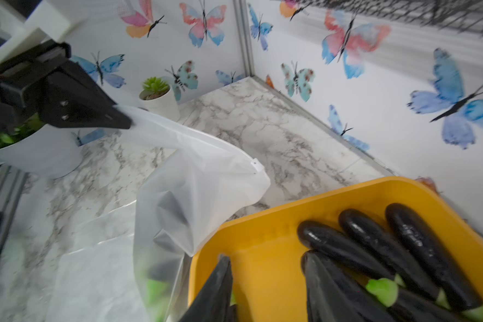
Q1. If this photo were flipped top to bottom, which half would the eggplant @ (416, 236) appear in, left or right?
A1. right

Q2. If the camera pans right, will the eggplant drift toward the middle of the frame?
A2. yes

